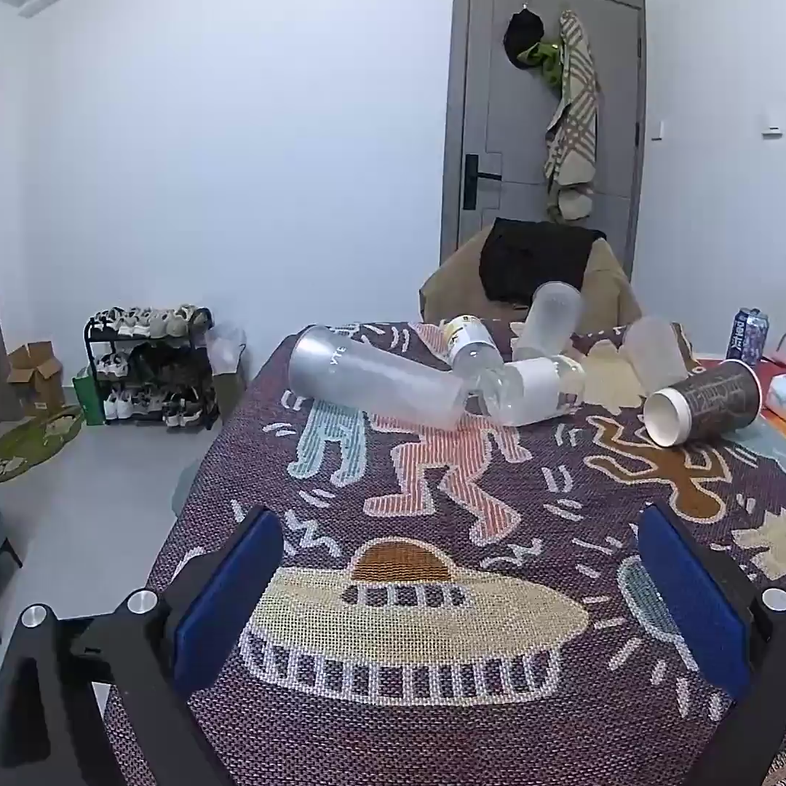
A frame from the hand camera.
- The patterned cloth seen at (460,669) won't move. To reach it, does the black garment seen at (525,256) go up or down in the image?
1. down
2. up
- 1
- Can you tell me if the frosted cup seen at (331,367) is too wide for a gripper that opens to 12 centimeters?
1. Yes
2. No
- 2
- quick one: in the image, would the frosted cup go down or up to get to the patterned cloth seen at (460,669)?
1. up
2. down
- 2
- Toward which side of the frame must the frosted cup be moved to get to the black garment seen at (525,256)? Choose left or right.
1. right
2. left
- 1
- I'm trying to figure out the layout here. Is the frosted cup on the left or the right of the patterned cloth seen at (460,669) in the photo?
1. left
2. right
- 1
- Choose farther or closer: relative to the camera, which way must the frosted cup move to reach the patterned cloth seen at (460,669)?
1. farther
2. closer
- 2
- Taking the frosted cup as the reference, is the black garment seen at (525,256) farther or closer from the camera's point of view?
1. closer
2. farther
- 2
